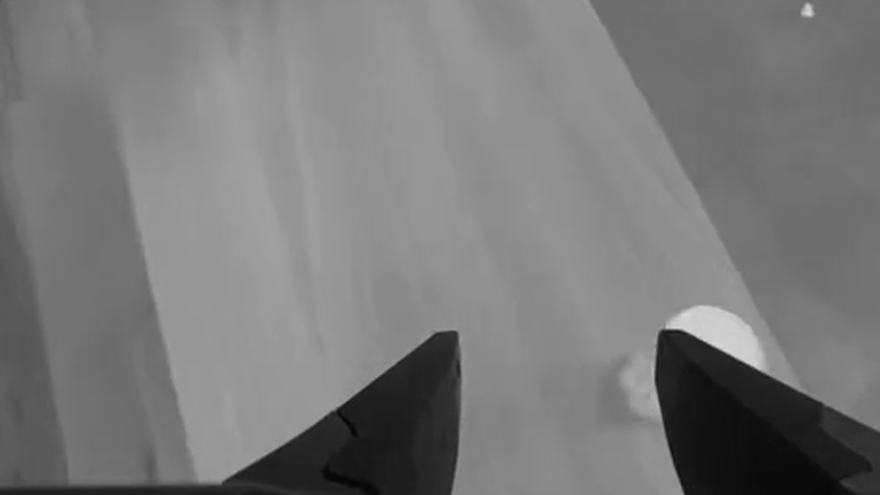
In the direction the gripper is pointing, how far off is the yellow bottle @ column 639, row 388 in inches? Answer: ~3.2 inches.
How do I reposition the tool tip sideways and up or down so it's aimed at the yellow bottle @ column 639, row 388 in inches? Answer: 1.3 inches to the right, 2.4 inches down.
